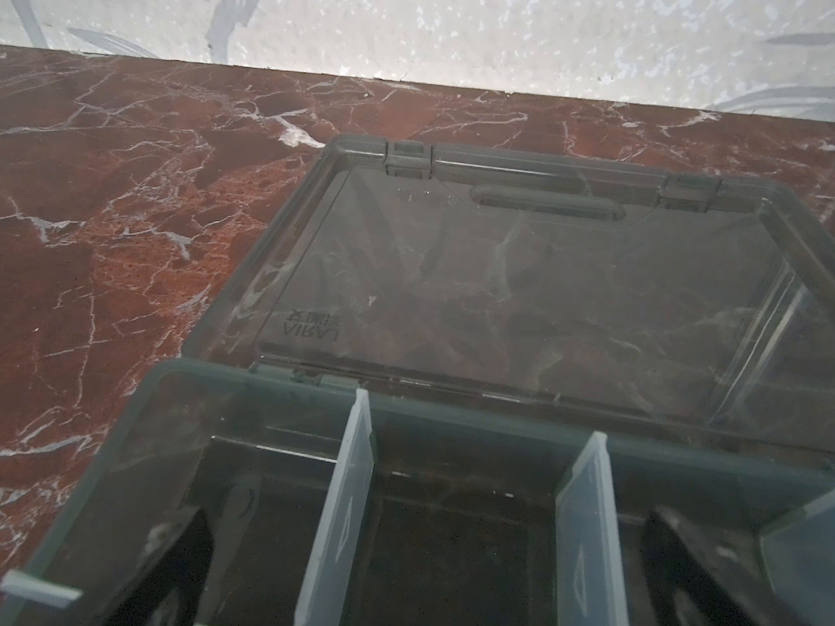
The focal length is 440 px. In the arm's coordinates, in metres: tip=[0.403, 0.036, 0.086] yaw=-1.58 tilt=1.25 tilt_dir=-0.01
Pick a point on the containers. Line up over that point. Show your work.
Containers: pixel (447, 566)
Spot straight below the gripper: (421, 600)
Error right in the picture ≈ 0.009 m
Error up in the picture ≈ 0.010 m
Picture right, in the arm's axes = (cos(yaw), sin(yaw)) = (cos(-1.58), sin(-1.58)) = (-0.009, -1.000)
Picture up, in the arm's axes = (-sin(yaw), cos(yaw)) = (1.000, -0.009)
Move = error right × picture right + error up × picture up = 0.009 × (-0.009, -1.000) + 0.010 × (1.000, -0.009) = (0.010, -0.009) m
New position = tip + move = (0.403, 0.036) + (0.010, -0.009) = (0.413, 0.027) m
Distance to move = √(0.010² + (-0.009)²) = 0.013 m
Lined up before moving (within 0.02 m)? 0.013 < 0.02, so yes
